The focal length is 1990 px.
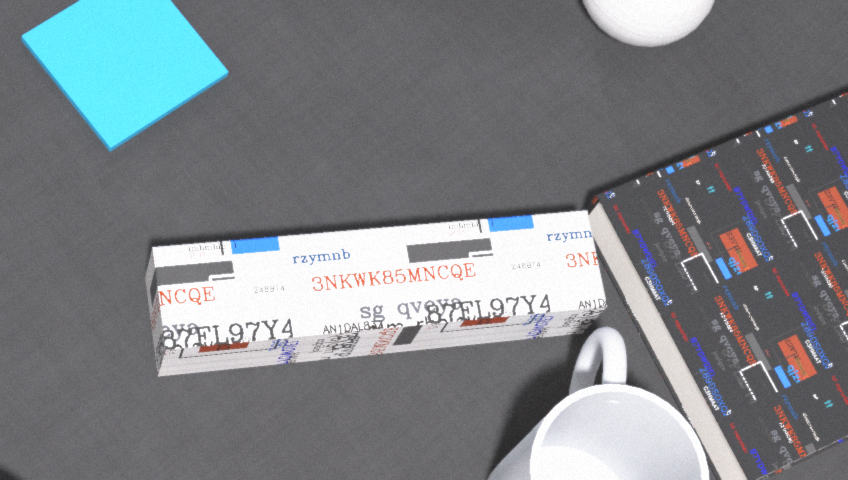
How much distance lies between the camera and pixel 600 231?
3.018 feet

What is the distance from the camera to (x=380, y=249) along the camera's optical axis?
0.86 meters

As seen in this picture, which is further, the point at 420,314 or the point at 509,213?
the point at 509,213

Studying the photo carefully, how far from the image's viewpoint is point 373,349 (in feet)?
2.88

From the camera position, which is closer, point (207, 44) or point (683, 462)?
point (683, 462)

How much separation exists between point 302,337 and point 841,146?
281 mm

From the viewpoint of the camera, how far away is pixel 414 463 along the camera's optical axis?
87.3 cm

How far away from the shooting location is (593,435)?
865mm

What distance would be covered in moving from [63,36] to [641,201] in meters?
0.27

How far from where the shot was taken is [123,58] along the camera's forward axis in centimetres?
90.7

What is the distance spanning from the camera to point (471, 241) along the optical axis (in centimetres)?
87.2

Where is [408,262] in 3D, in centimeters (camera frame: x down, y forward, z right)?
(1.0, 86.2, -0.7)

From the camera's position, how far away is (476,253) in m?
0.87

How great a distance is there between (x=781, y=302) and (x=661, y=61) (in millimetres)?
142

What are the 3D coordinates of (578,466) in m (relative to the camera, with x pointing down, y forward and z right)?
(0.101, 0.884, 0.069)

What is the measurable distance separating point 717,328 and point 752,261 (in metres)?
0.04
